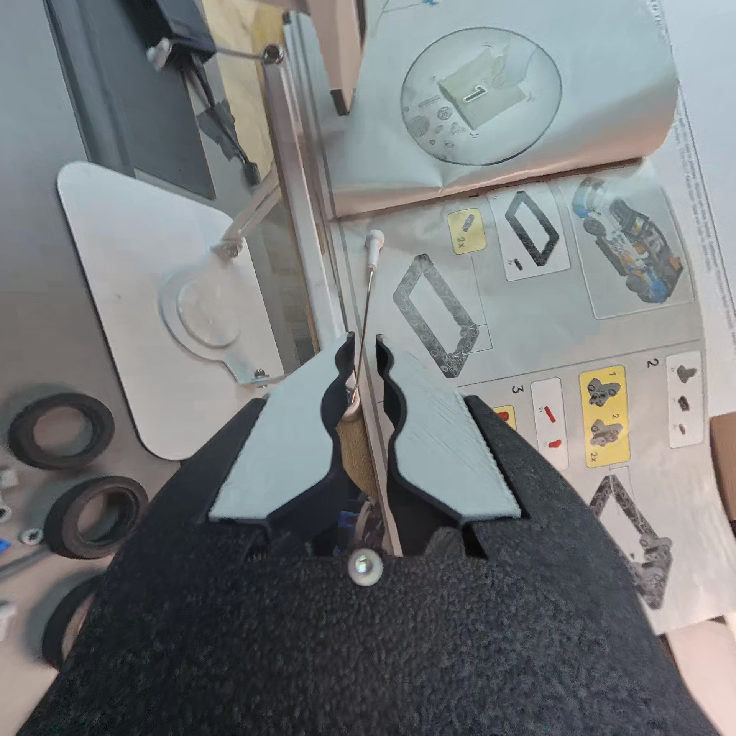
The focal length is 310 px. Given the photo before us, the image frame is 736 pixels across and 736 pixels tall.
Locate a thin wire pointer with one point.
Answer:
(374,250)

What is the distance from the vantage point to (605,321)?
0.18m

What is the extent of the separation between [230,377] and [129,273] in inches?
4.45

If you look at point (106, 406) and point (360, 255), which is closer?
point (360, 255)

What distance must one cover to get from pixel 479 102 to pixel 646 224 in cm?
11.7

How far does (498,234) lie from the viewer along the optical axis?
175 millimetres

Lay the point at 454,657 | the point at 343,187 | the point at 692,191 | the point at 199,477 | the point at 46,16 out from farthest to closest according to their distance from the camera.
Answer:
the point at 46,16, the point at 692,191, the point at 343,187, the point at 199,477, the point at 454,657

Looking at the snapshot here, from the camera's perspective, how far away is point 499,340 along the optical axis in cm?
17.9

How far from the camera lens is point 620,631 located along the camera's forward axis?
4.8 centimetres

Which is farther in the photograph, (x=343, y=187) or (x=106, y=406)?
(x=106, y=406)

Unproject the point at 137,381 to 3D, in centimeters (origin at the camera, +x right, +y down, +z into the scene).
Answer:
(-16.8, 1.0, 22.4)

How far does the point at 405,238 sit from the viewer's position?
176mm

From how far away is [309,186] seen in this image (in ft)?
0.56

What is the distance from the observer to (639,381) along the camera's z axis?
18.4 cm

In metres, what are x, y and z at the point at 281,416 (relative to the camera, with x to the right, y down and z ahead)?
(-0.025, 0.014, 0.088)

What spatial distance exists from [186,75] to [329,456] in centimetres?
46.0

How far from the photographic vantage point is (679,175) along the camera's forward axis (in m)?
0.19

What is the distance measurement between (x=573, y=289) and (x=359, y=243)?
125mm
